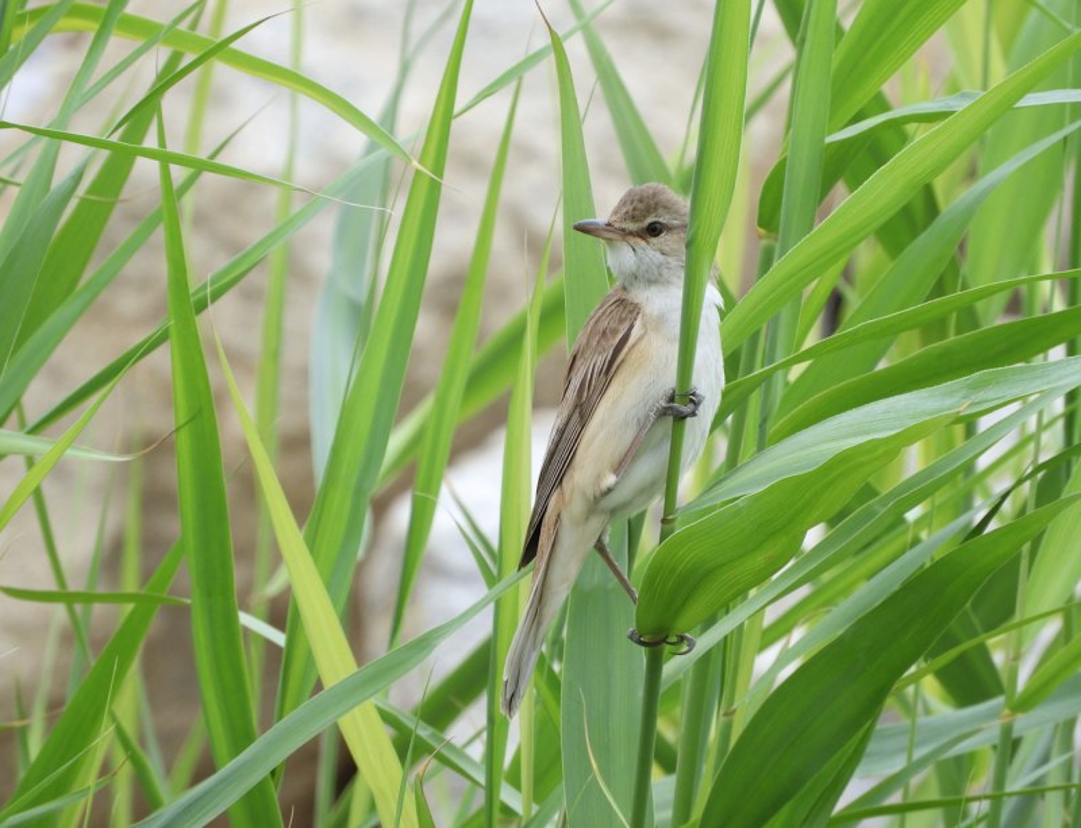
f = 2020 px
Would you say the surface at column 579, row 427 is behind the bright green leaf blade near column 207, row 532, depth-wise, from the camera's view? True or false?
true
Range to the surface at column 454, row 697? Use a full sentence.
The surface at column 454, row 697 sits 771 mm from the camera.
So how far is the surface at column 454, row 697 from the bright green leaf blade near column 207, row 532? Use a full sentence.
The surface at column 454, row 697 and the bright green leaf blade near column 207, row 532 are 154 mm apart.
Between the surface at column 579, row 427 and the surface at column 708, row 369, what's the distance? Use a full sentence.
The 3D distance between the surface at column 579, row 427 and the surface at column 708, row 369 comes to 112 mm.
